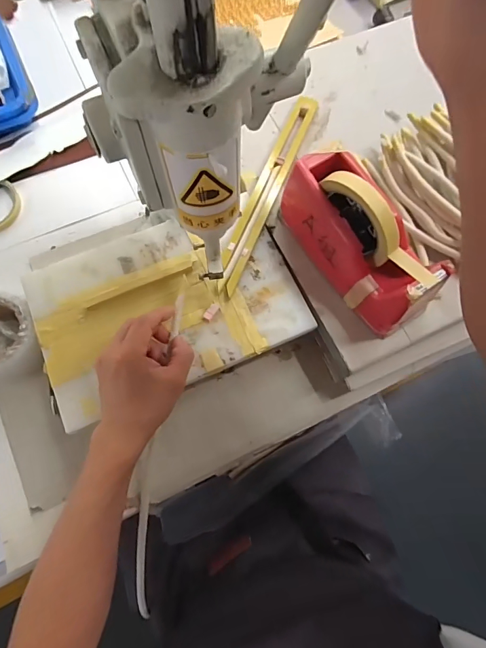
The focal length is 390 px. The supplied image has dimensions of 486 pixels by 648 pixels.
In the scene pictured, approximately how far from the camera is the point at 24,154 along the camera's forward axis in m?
0.57

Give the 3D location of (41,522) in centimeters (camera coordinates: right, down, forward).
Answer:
(-22.6, 22.3, 43.8)

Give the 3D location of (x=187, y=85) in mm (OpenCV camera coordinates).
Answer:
(-29, -126, 206)

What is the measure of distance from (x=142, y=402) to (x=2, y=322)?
239 mm

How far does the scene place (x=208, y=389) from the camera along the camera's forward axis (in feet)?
1.59

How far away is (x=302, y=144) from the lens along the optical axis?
0.53 m

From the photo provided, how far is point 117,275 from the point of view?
466mm

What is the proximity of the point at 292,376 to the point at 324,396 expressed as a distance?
0.05 m

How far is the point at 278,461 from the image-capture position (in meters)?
0.54

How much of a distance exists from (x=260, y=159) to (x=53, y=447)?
1.455 ft

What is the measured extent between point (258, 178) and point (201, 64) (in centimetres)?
31.1

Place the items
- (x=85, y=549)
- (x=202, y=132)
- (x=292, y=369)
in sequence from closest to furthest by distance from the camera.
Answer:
1. (x=202, y=132)
2. (x=85, y=549)
3. (x=292, y=369)

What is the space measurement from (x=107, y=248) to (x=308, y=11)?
0.34 metres

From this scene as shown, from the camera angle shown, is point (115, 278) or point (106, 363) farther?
point (115, 278)

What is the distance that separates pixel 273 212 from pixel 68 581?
1.441ft

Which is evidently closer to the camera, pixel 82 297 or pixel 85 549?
pixel 85 549

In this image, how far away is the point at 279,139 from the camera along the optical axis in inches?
20.76

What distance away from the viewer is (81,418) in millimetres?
417

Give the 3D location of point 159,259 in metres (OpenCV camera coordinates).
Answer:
(-0.102, -0.079, 0.474)

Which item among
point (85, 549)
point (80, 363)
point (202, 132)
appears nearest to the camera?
point (202, 132)

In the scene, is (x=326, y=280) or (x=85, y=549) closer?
(x=85, y=549)

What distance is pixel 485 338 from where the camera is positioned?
26.0cm

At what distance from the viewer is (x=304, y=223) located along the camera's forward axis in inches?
17.39
